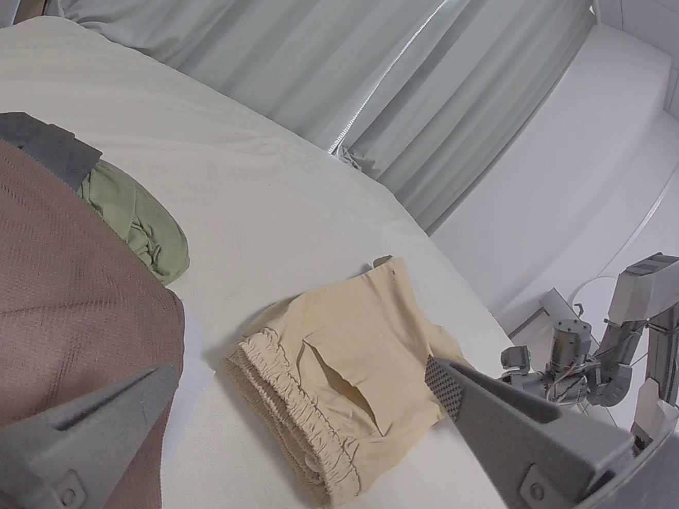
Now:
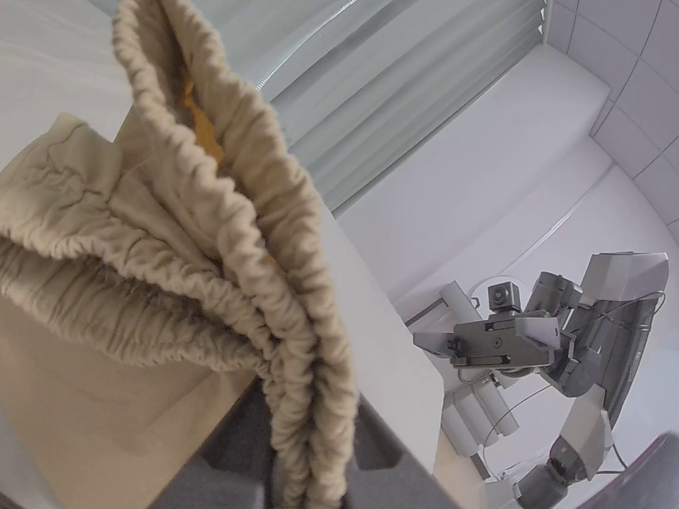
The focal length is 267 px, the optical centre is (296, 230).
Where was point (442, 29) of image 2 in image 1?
[502, 37]
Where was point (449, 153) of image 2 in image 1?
[533, 156]
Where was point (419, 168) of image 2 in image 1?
[506, 175]
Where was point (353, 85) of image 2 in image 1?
[430, 110]
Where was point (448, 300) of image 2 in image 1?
[549, 309]
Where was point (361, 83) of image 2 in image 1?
[437, 107]
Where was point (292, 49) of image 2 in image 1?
[371, 89]
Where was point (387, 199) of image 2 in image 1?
[479, 211]
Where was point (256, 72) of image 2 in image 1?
[342, 116]
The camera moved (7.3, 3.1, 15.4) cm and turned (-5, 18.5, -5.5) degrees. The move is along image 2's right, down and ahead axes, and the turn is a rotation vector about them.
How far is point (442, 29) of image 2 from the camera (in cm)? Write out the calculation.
Match in image 1: (502, 37)
Lens distortion: too large to triangulate
Estimated depth ~ 123.6 cm
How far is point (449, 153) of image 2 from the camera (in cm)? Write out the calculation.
Match in image 1: (533, 156)
Lens distortion: too large to triangulate
Estimated depth ~ 197.6 cm
